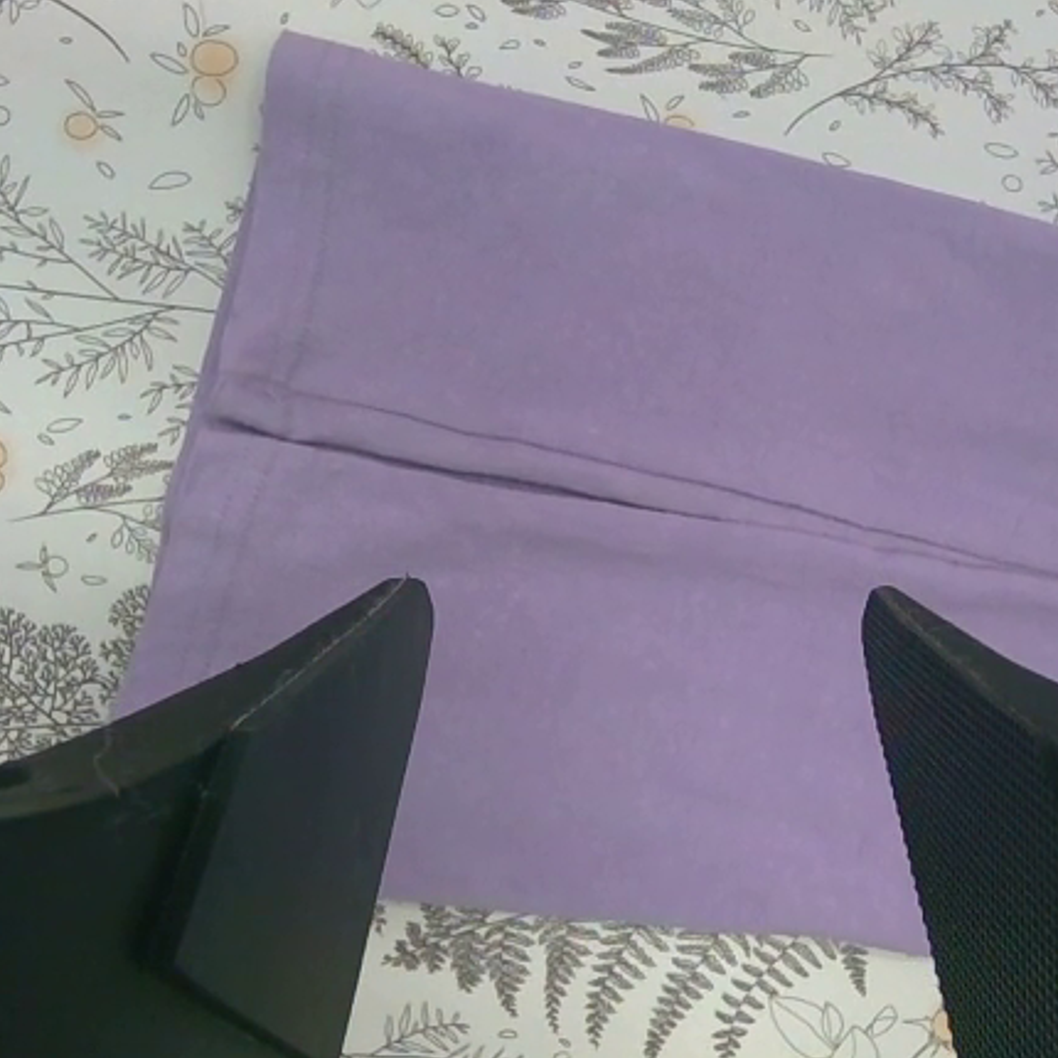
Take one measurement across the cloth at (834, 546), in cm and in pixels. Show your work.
Actual span ≈ 23.1 cm
Endpoints: (740, 929), (921, 193)
Span in the image = √((921 - 740)² + (929 - 193)²) = 758 px
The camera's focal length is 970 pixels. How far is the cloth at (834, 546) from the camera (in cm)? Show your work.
Distance = focal length × actual span / span in the image = 970 × 23.1 / 758 = 29.6 cm
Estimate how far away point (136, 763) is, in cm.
7.8
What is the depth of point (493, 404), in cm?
28.3
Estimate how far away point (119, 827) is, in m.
0.07
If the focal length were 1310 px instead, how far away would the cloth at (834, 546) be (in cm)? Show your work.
Distance = focal length × actual span / span in the image = 1310 × 23.1 / 758 = 39.9 cm
